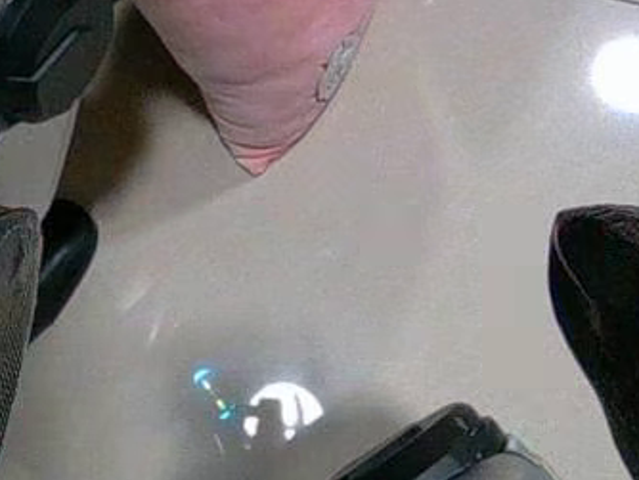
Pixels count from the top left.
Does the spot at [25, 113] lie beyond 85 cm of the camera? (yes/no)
no
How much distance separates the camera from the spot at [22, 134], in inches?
16.0 in
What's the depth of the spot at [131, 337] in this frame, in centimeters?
61.1 cm
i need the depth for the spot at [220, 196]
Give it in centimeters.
63.5 cm
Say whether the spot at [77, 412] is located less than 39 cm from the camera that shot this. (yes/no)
no
